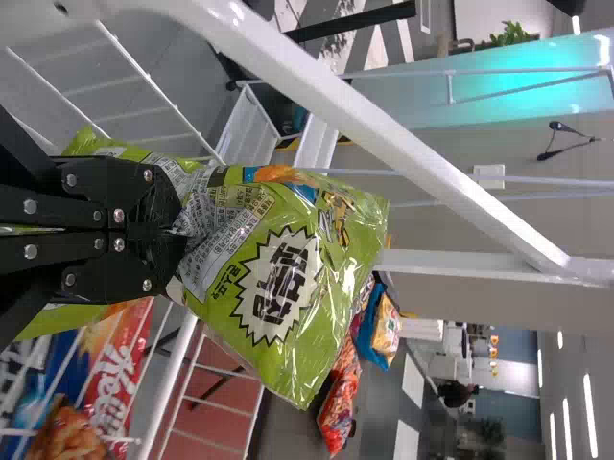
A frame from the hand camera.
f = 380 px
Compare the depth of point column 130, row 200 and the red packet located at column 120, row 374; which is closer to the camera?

Point column 130, row 200

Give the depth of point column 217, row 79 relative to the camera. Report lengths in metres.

1.817 metres

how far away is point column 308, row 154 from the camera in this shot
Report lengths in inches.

64.2 inches

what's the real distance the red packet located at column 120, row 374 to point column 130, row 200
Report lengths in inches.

9.2 inches

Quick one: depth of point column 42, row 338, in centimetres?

27.7 centimetres

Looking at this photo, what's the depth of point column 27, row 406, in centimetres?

26.6 centimetres

